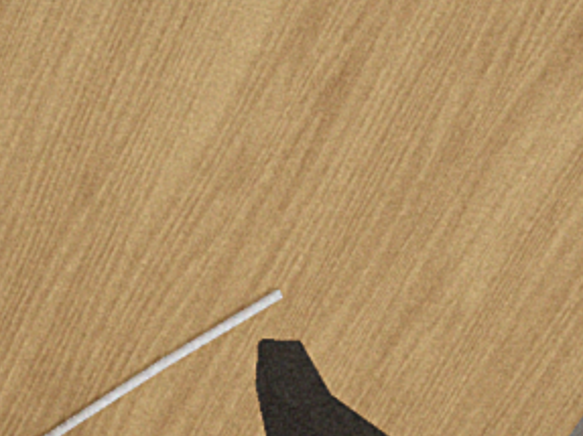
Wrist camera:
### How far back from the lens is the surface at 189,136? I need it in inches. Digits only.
15.5

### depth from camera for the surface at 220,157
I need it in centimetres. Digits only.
39.8

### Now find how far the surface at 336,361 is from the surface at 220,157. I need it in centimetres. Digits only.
12.9

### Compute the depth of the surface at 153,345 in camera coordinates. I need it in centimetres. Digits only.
42.6

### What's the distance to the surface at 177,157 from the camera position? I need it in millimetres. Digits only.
395

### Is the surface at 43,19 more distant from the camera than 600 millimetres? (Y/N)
N

